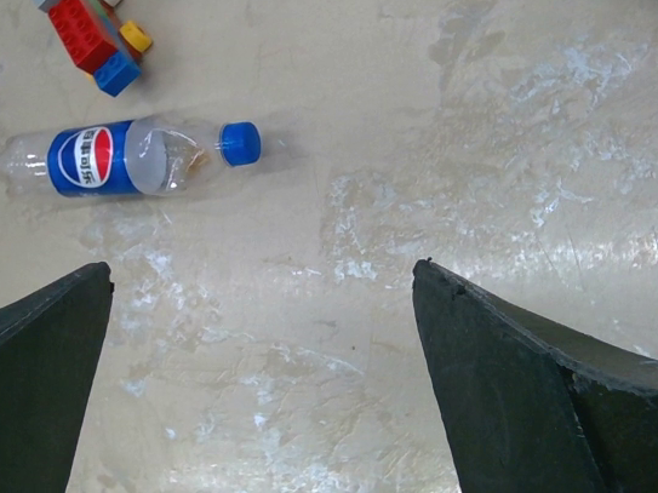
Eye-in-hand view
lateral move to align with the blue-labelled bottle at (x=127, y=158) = 3.8 in left
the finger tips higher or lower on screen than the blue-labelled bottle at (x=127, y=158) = lower
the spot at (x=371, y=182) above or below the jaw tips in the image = above
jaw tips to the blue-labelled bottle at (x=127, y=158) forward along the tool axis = 8.2 in
